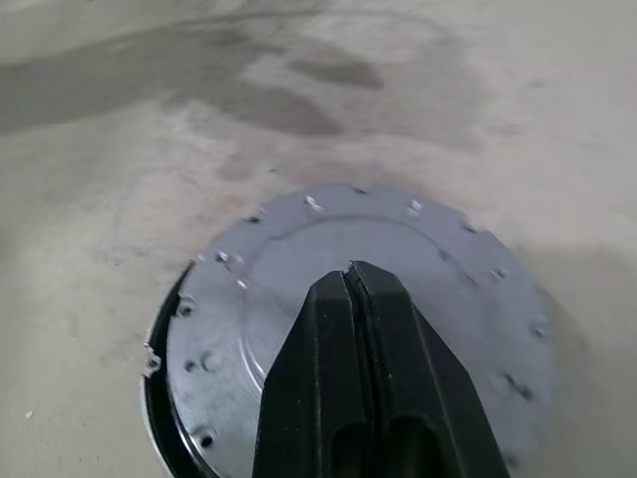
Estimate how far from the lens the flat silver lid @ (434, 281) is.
Roughly 10.6 centimetres
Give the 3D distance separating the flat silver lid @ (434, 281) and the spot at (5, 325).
Roughly 15.8 centimetres
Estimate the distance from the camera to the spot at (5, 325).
Roughly 16.0 centimetres
